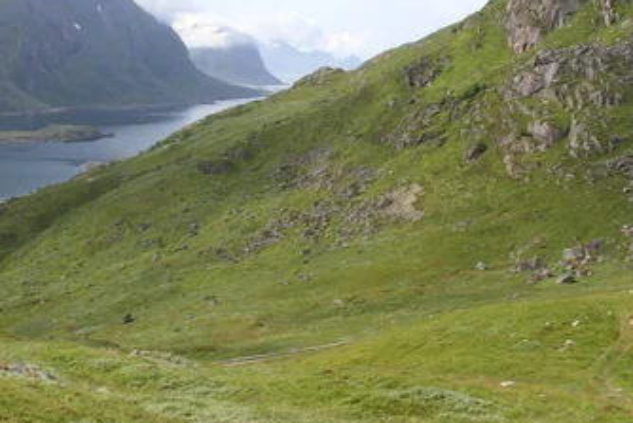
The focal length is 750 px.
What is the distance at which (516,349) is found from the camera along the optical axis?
54110mm

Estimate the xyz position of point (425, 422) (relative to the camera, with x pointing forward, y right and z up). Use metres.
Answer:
(35.41, 4.94, -9.72)

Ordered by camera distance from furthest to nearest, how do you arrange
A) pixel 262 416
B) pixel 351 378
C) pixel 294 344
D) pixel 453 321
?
pixel 294 344 → pixel 453 321 → pixel 351 378 → pixel 262 416

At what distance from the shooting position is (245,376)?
45983 mm

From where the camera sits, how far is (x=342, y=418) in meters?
35.2

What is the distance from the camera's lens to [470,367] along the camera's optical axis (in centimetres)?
5210

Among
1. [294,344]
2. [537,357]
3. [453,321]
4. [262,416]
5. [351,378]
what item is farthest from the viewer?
[294,344]

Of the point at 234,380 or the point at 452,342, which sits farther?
the point at 452,342

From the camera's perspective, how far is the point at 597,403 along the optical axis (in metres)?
42.4

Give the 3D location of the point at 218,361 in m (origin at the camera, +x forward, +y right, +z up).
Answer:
(72.69, -9.57, -14.64)

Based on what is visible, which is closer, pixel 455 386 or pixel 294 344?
pixel 455 386

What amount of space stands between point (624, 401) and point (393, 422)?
15918 mm

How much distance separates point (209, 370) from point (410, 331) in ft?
73.0

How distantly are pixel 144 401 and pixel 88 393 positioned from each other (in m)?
2.79

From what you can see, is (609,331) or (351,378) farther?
(609,331)

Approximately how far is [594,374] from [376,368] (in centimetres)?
1326

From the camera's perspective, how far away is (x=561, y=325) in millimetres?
56632

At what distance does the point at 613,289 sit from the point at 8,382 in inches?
2361

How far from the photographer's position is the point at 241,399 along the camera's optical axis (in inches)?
1568

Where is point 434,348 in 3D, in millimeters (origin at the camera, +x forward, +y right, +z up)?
(58000, 8797, -10321)

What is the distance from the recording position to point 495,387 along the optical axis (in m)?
45.0

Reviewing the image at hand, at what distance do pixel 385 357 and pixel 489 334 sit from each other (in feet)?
26.0

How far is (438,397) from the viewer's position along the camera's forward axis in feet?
131
